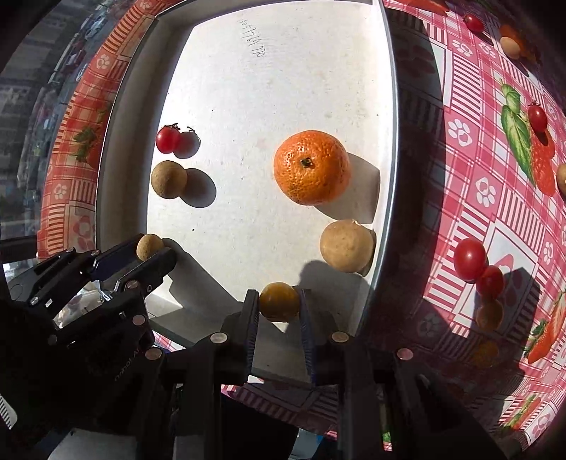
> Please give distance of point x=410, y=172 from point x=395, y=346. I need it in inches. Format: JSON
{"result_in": 4.3}
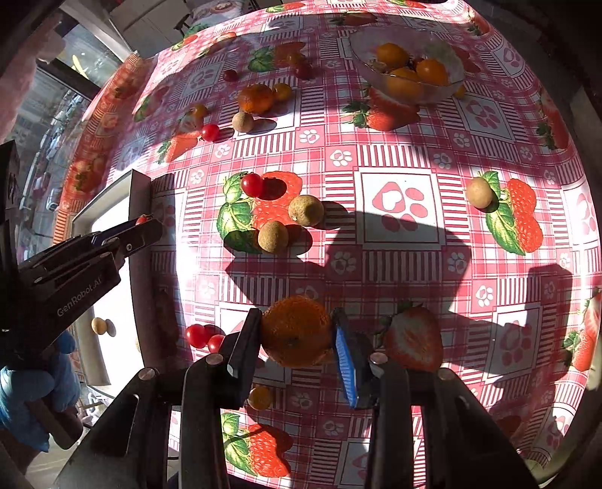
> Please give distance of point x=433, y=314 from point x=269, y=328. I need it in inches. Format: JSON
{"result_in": 5.3}
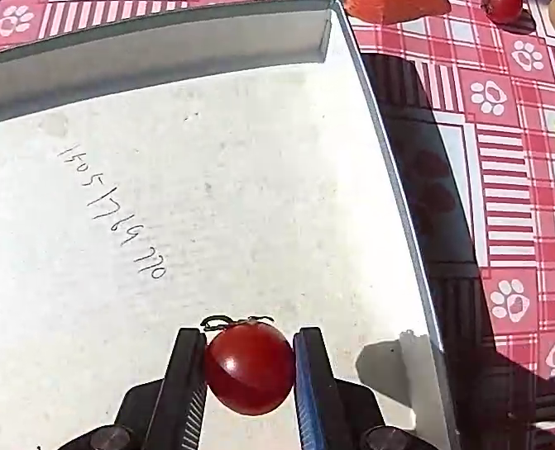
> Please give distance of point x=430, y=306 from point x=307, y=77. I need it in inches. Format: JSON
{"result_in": 4.2}
